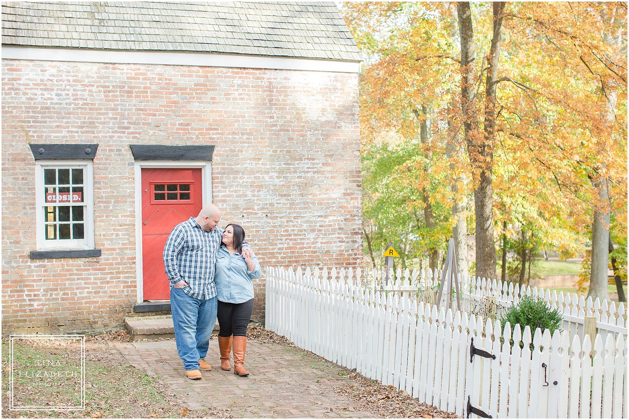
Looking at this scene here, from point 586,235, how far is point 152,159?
16.5 metres

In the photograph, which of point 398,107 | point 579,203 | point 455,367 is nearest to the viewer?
point 455,367

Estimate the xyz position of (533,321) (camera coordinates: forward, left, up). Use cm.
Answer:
(637, -238, -121)

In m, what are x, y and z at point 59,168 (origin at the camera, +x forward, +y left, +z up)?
(9.38, 4.09, 0.66)

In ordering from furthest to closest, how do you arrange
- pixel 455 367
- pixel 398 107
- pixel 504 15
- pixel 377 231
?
pixel 377 231 > pixel 398 107 > pixel 504 15 > pixel 455 367

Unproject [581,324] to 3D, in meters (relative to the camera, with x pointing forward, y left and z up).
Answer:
(7.25, -3.30, -1.42)

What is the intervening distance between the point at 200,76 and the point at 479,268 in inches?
278

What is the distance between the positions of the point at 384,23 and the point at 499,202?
307 inches

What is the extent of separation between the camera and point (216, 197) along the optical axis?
32.7ft

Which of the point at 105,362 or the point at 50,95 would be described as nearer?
the point at 105,362

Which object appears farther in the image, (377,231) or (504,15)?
(377,231)

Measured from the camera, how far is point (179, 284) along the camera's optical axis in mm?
6359

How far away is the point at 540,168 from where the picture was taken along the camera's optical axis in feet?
43.5

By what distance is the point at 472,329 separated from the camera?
537cm

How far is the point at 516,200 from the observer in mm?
17141

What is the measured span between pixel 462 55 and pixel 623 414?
31.5 feet

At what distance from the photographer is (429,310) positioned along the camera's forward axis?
6.02m

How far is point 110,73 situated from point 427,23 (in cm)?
999

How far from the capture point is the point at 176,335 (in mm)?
6625

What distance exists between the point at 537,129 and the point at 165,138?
327 inches

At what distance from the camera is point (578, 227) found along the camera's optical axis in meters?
17.5

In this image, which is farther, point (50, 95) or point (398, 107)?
point (398, 107)

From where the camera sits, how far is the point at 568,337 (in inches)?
187
